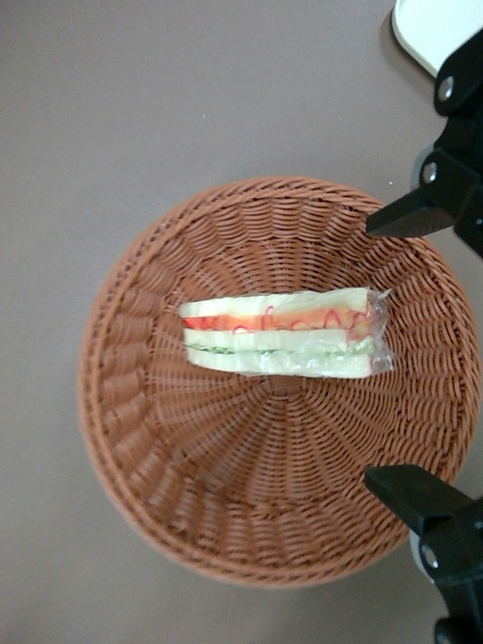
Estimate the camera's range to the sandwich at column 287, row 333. It's roughly 25.3 cm from the lens.
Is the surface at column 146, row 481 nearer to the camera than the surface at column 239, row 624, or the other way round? The surface at column 146, row 481 is the nearer one.
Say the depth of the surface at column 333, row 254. Close to 32.5 cm.
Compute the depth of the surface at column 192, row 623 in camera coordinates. That's 32.3 cm.
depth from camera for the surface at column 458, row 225 8.7 cm or so.
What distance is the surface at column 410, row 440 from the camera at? Maybe 31.8 cm.
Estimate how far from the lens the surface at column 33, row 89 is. Close to 30.4 cm.
